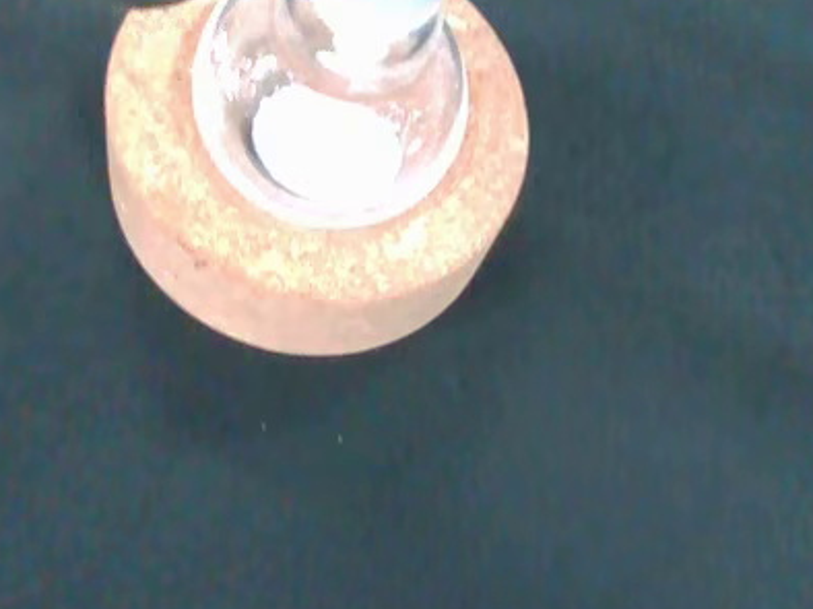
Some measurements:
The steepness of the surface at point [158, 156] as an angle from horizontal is 13 degrees.
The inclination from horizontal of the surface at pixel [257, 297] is 85 degrees.
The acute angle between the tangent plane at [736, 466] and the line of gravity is 90 degrees.
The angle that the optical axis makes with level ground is 66 degrees.
